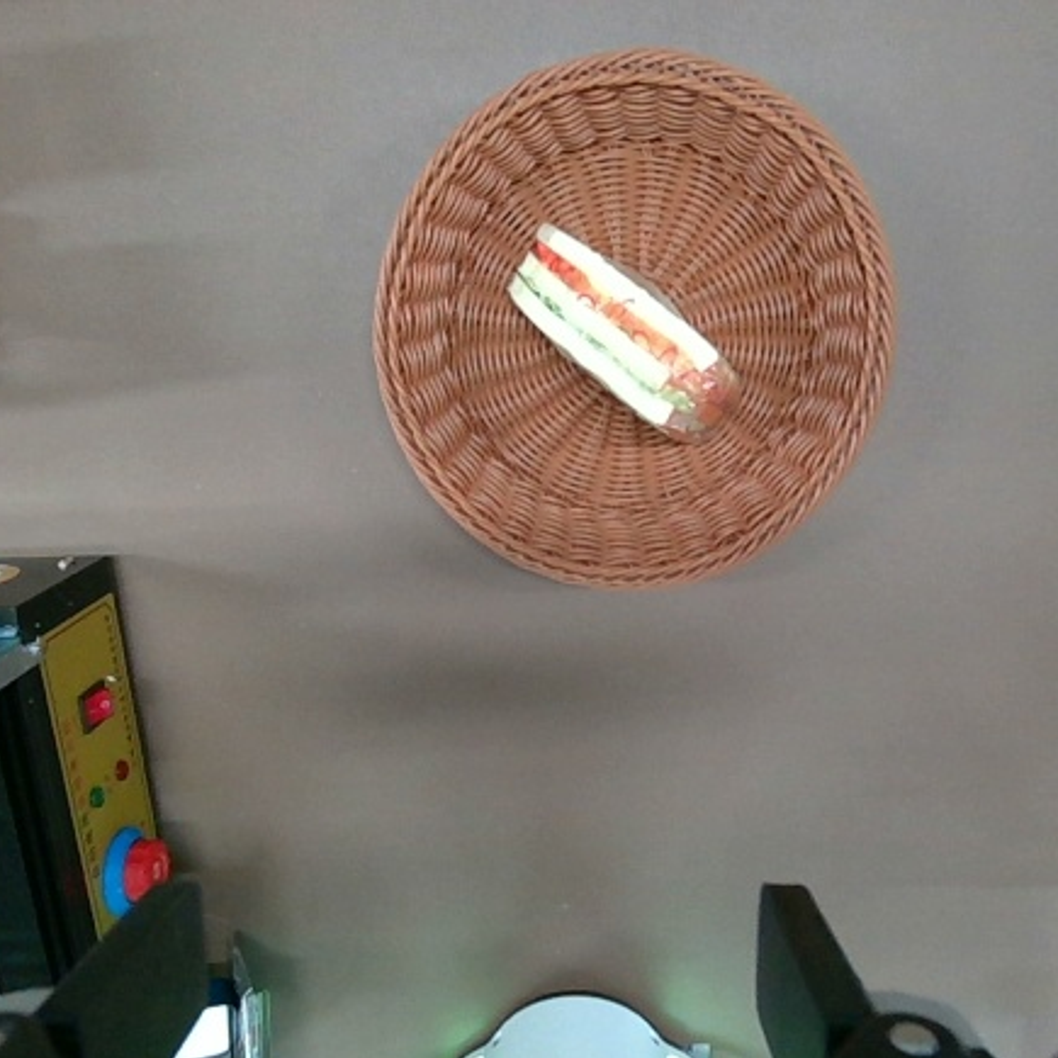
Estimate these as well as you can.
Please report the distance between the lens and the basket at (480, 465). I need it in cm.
59 cm
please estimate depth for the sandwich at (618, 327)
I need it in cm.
49 cm
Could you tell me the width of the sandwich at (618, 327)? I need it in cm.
5 cm
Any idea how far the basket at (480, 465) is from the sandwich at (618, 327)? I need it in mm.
139 mm
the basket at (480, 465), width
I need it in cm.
29 cm
